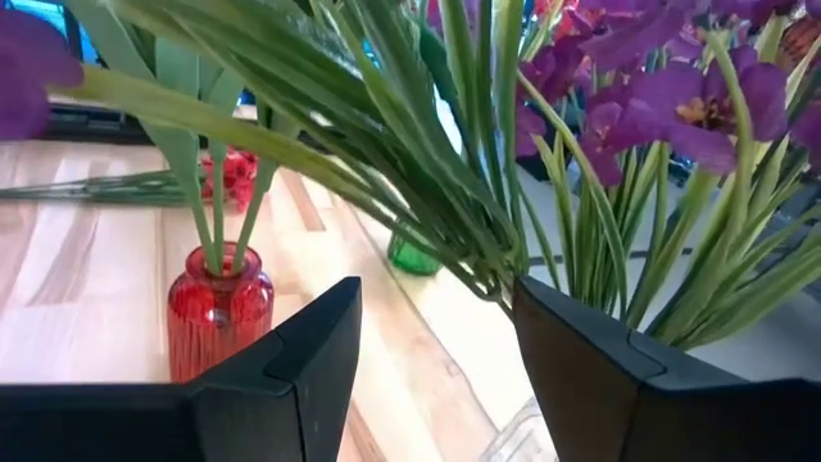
### Suppose someone at the camera is told the green vase near [420, 267] is leftward of the red vase near [221, 306]. Were they told the truth?
No.

### Suppose the green vase near [420, 267] is moved to where the red vase near [221, 306] now sits. Which way does it go in the image, right or left?
Left.

